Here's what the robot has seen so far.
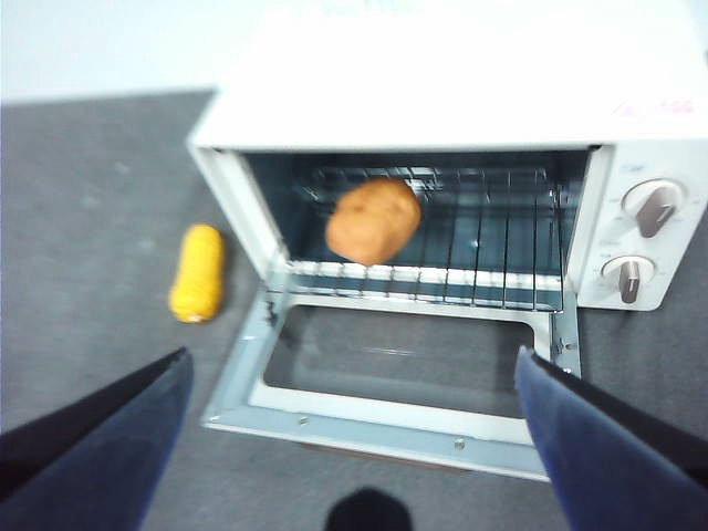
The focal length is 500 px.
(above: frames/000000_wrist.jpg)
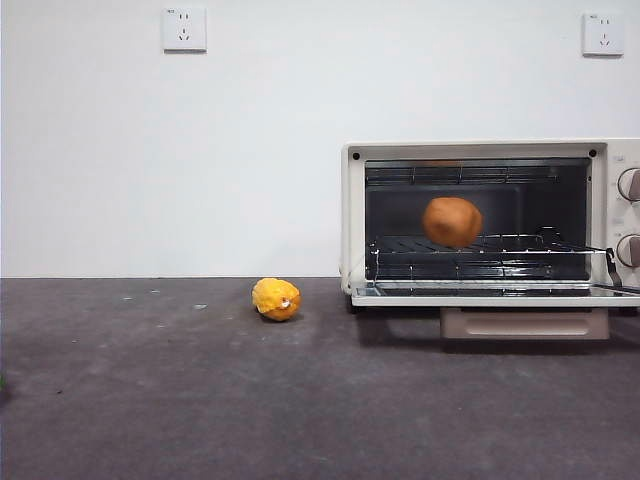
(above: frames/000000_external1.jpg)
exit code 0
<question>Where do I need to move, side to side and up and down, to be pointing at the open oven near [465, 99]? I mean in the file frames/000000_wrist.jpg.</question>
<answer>right 2.8 in, then up 2.1 in</answer>
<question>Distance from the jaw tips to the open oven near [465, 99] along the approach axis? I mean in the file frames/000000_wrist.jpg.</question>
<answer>9.9 in</answer>
